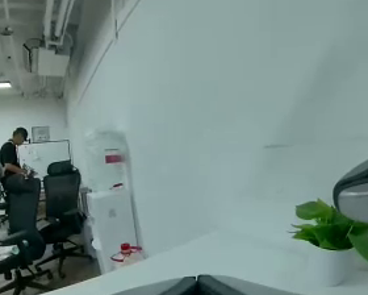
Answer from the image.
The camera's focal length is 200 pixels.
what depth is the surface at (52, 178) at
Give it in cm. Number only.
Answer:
210.3
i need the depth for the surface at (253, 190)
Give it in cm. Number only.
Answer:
61.6
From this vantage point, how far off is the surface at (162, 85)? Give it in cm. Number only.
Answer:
102.1
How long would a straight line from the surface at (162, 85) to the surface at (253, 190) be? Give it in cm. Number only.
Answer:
70.0
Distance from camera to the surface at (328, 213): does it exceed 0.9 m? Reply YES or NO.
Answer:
NO.
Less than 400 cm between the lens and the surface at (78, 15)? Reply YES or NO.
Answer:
YES.
